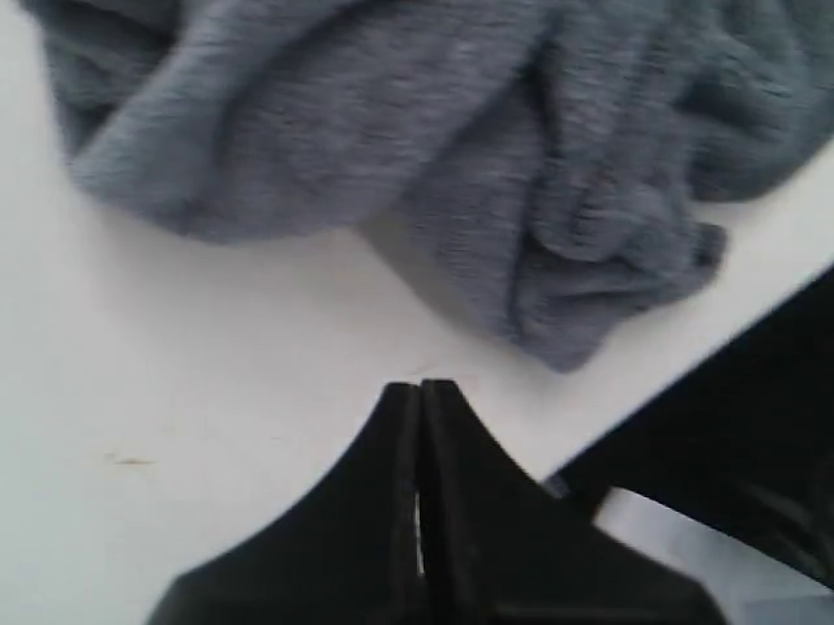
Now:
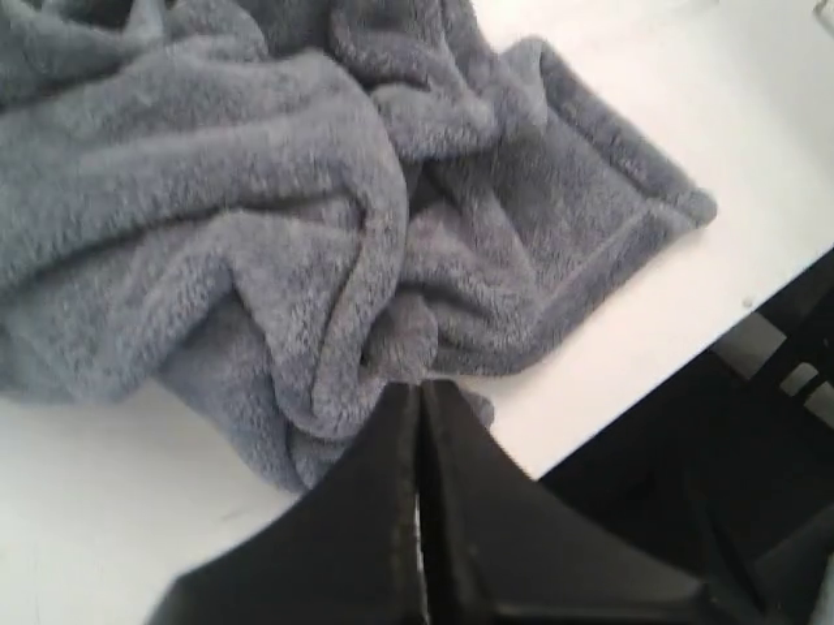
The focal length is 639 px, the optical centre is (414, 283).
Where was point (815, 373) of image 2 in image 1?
out of view
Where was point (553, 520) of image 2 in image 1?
on the gripper
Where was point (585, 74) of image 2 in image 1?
out of view
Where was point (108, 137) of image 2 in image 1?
out of view
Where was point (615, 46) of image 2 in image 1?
out of view
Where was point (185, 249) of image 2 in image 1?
out of view
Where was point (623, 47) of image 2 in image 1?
out of view
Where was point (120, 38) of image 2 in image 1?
out of view
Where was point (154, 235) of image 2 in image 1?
out of view
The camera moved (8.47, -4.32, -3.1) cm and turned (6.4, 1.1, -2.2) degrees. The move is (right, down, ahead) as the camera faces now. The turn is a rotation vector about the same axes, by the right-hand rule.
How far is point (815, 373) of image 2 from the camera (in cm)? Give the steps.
Same point in image 1: out of view, so can't triangulate
Depth ~ 45.0 cm
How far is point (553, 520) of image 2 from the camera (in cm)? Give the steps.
Same point in image 1: it moves with the camera, so can't triangulate
Depth ~ 6.9 cm
